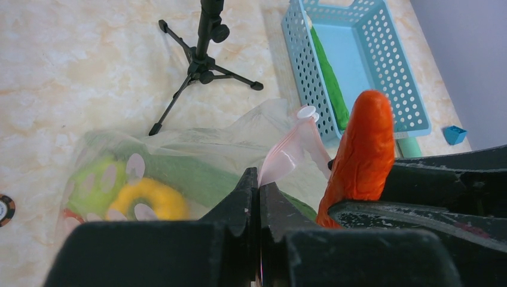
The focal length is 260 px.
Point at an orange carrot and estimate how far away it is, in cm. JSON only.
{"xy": [363, 162], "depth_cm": 10.8}
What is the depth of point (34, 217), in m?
0.30
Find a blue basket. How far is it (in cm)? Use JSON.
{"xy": [354, 28], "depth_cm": 57.7}
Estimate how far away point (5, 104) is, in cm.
32.5
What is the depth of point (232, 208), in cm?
9.0
